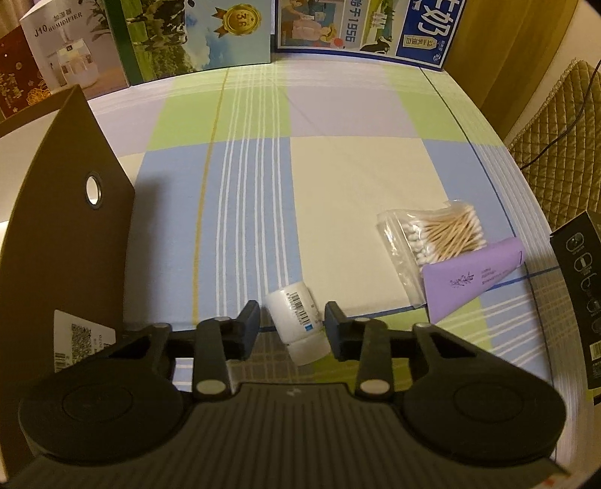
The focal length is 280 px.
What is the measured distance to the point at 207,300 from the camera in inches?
7.17

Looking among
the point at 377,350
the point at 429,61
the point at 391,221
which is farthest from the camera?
the point at 429,61

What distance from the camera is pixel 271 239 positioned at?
20.7 centimetres

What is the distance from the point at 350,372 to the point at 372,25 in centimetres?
42.5

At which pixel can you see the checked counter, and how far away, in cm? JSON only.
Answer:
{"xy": [338, 180], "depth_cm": 23.6}

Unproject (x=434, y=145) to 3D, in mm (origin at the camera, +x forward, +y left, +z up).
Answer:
(270, -156, 103)

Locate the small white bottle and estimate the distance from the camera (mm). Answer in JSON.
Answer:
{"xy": [296, 324], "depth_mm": 154}

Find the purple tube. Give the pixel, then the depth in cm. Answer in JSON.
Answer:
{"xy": [469, 280], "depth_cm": 17.6}

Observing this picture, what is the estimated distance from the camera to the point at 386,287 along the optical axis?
19.4cm

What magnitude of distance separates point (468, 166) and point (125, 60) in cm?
44.6

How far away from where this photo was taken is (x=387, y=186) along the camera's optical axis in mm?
237

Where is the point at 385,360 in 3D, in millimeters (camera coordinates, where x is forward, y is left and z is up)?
(71, -26, -35)

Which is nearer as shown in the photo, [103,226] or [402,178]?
[103,226]

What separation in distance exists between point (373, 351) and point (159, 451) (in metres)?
0.065

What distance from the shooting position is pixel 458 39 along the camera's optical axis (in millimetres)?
391

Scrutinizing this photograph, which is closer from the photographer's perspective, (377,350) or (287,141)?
(377,350)

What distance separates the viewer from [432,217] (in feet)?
0.660

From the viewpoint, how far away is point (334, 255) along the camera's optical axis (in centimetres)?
20.3

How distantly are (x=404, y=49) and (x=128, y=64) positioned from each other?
0.403 m

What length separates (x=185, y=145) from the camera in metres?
0.248
